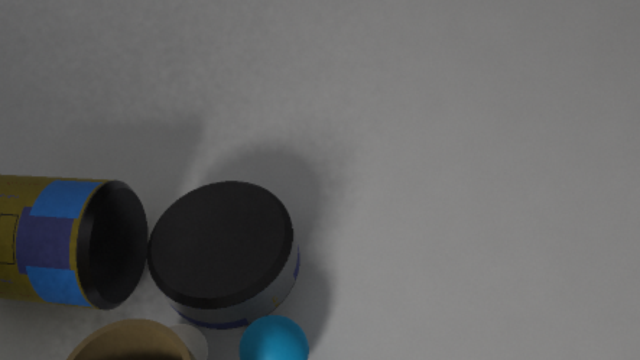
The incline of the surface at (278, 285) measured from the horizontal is 89°.
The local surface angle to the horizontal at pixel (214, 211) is 0°.
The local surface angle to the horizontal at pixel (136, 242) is 90°.
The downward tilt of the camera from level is 51°.
